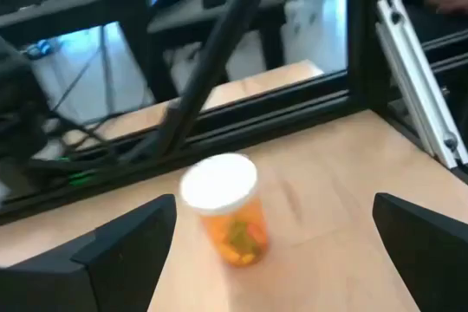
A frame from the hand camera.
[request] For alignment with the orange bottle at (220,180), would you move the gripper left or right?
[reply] left
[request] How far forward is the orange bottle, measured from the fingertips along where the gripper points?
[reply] about 48 mm
